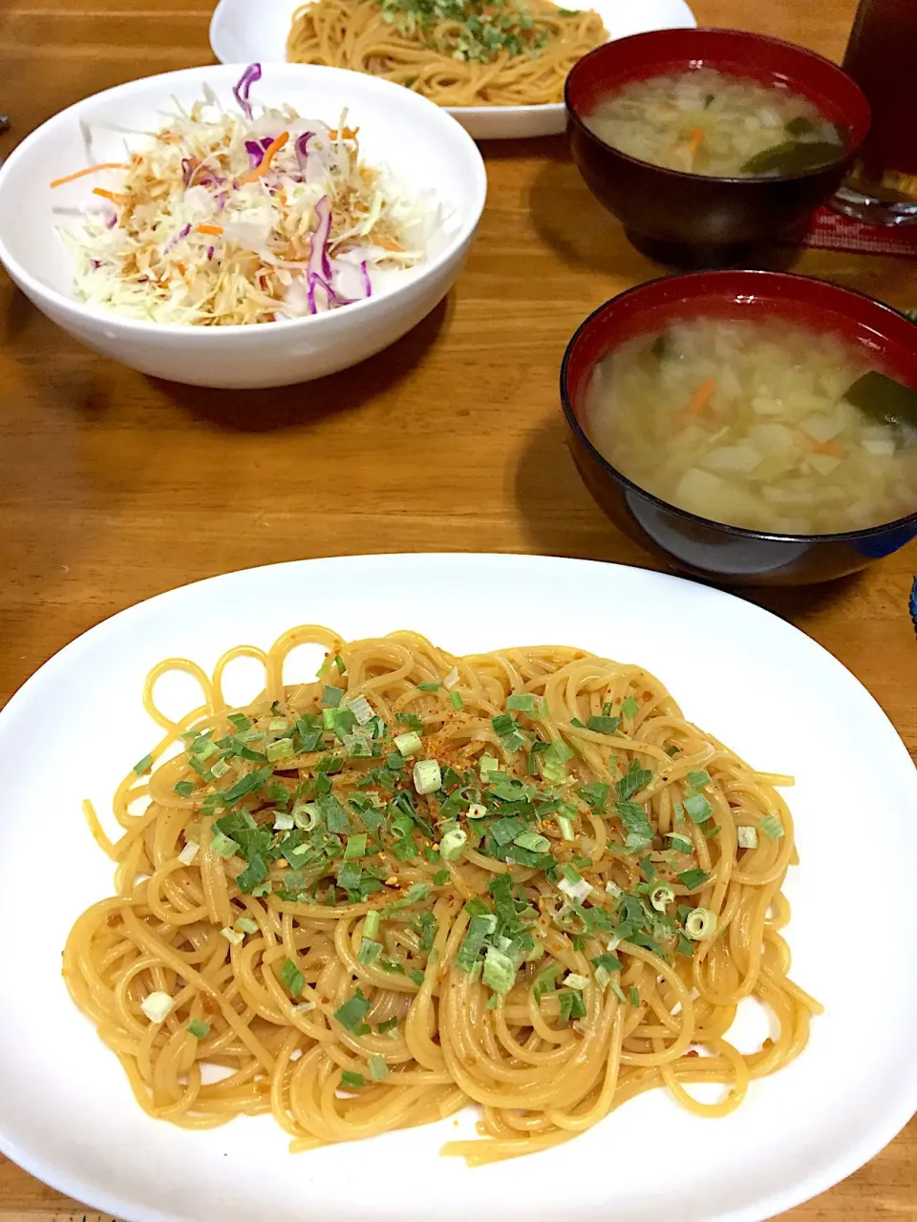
Q: Are the camera and the shredded red cabbage near 321,241 separated by more than 200 millimetres? Reply YES or NO.
A: YES.
Q: Are the camera and the spaghetti pasta near 437,901 separated by more than 100 millimetres? Reply YES or NO.
A: YES.
Q: Are the camera and the shredded carrot near 91,171 separated by more than 300 millimetres? Reply YES or NO.
A: YES.
